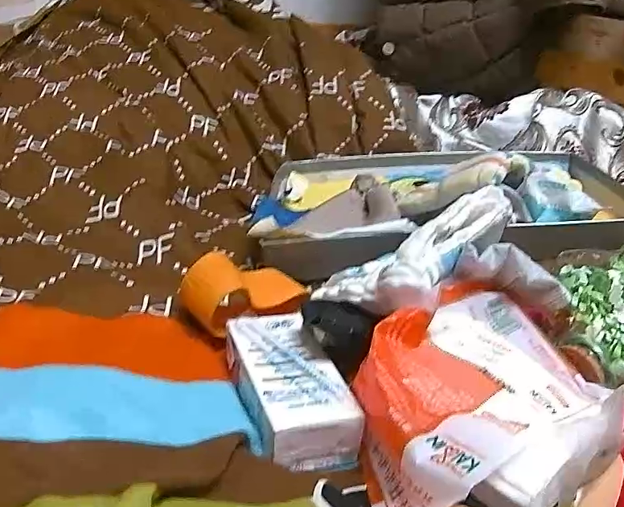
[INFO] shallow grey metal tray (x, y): (594, 227)
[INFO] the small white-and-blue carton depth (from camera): 0.31 m
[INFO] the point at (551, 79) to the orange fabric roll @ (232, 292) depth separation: 0.44 m
